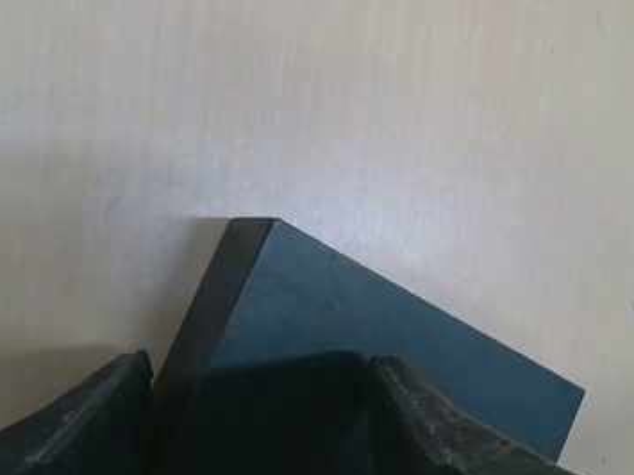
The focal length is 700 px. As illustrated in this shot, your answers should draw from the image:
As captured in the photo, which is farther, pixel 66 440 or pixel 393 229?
pixel 393 229

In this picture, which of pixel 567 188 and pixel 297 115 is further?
pixel 567 188

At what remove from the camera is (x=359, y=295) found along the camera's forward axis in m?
0.151

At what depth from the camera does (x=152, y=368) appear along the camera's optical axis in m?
0.154

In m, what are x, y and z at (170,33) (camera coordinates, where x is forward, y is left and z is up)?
(0.155, 0.032, 0.044)

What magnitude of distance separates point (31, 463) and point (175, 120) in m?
0.089

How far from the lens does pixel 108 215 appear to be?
14.9 centimetres

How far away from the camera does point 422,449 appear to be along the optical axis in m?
0.095

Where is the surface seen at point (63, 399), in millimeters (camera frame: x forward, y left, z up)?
(112, 42, -27)

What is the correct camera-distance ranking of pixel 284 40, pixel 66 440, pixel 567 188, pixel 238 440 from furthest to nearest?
pixel 567 188, pixel 284 40, pixel 238 440, pixel 66 440

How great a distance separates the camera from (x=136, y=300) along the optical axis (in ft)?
0.499

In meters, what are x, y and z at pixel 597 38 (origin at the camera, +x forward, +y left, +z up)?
(0.211, -0.082, 0.058)

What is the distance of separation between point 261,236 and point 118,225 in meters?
0.032

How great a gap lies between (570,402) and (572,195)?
0.212ft

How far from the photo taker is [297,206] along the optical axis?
0.169 m

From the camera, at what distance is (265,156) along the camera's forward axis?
165 mm

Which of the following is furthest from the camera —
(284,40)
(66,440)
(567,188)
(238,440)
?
(567,188)

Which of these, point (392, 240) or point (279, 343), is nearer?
point (279, 343)

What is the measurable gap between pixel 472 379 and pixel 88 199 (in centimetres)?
9.6

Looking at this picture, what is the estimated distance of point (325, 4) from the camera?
0.564 feet

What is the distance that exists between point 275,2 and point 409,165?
5.2 centimetres

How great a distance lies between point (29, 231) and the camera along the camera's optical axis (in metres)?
0.142
